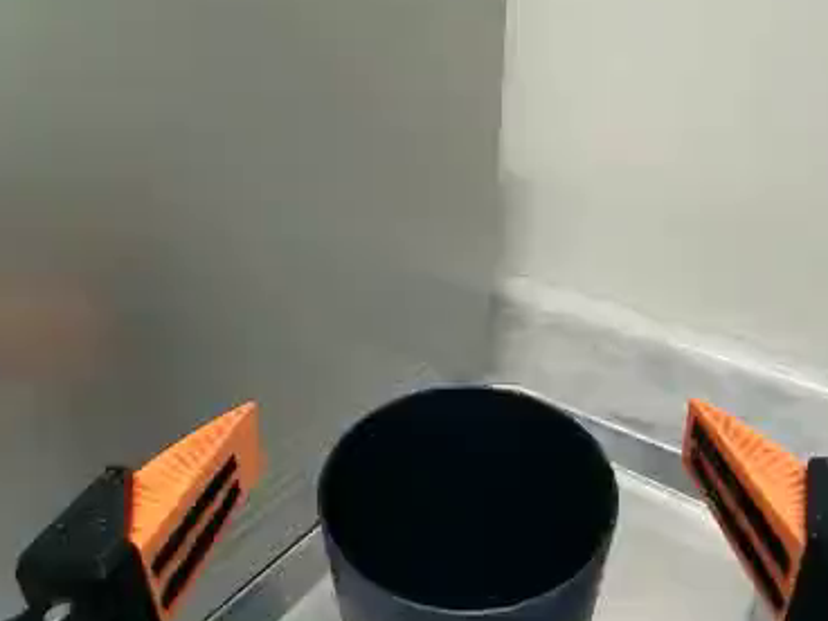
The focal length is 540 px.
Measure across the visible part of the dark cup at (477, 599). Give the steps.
True size ≈ 6.7 cm
Edges: (338, 599), (595, 599)
Size in pixels = 595 − 338 = 257 px
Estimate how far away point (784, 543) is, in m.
0.116
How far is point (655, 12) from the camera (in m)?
0.342
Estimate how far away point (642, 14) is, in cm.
34.7
